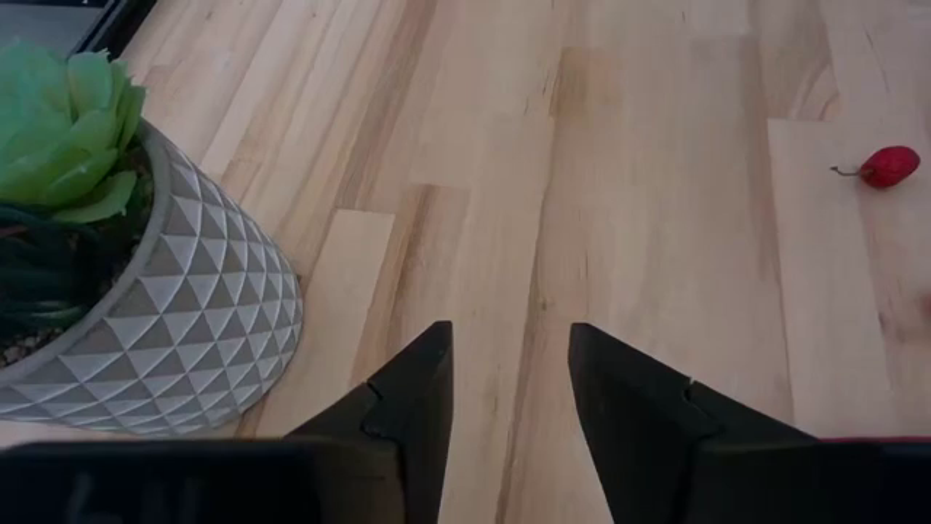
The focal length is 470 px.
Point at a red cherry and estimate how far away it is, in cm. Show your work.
Location: (890, 166)
Endpoints: (873, 154), (885, 188)
Span in the image = √((885 − 873)² + (188 − 154)²) = 36 px
True span ≈ 2.1 cm
Distance = focal length × true span ÷ span in the image = 470 × 2.1 ÷ 36 = 27.4 cm
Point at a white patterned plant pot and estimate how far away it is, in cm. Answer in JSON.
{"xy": [176, 354], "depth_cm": 19.3}
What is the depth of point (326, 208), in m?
0.32
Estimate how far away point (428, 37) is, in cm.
38.2
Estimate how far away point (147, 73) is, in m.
0.40
